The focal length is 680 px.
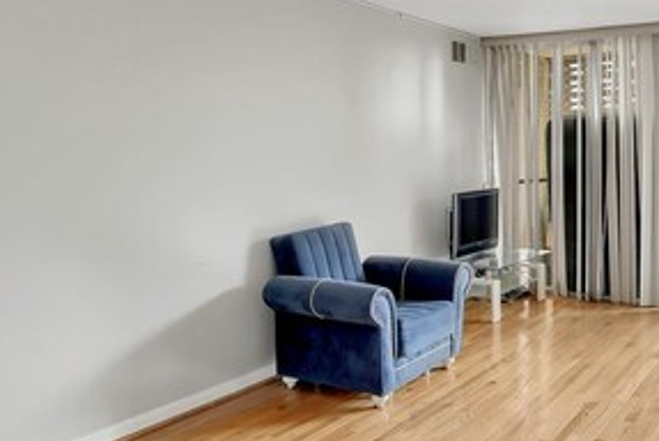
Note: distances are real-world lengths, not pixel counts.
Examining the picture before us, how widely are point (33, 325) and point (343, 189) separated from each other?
7.17 feet

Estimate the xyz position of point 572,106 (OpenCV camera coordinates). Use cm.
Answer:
(230, -107, 603)

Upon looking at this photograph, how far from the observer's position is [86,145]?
3433mm

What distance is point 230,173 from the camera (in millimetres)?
4094

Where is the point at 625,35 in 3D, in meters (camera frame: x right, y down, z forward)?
(2.61, -1.63, 5.51)

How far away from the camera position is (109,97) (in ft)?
11.5

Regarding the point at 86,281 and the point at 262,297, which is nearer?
the point at 86,281

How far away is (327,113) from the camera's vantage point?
4699 millimetres

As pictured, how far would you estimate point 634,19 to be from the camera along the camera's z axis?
16.9 feet

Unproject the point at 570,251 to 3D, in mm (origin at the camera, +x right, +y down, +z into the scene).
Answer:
(2290, 298, 6141)

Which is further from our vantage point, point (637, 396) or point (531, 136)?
point (531, 136)

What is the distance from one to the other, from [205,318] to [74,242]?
888 millimetres

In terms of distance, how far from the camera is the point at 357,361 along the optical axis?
150 inches

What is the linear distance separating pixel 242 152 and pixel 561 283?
3551 millimetres

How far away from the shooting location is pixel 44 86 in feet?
10.7

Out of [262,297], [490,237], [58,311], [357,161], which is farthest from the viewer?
[490,237]

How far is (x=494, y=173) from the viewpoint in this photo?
21.4 ft

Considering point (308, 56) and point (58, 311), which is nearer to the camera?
point (58, 311)

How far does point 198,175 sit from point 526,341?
2633 mm

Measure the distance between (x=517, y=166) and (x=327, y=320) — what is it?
10.7ft

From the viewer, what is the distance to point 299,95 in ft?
14.7

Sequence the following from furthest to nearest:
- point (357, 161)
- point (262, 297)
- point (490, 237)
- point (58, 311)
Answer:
1. point (490, 237)
2. point (357, 161)
3. point (262, 297)
4. point (58, 311)

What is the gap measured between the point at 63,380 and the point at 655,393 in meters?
3.06
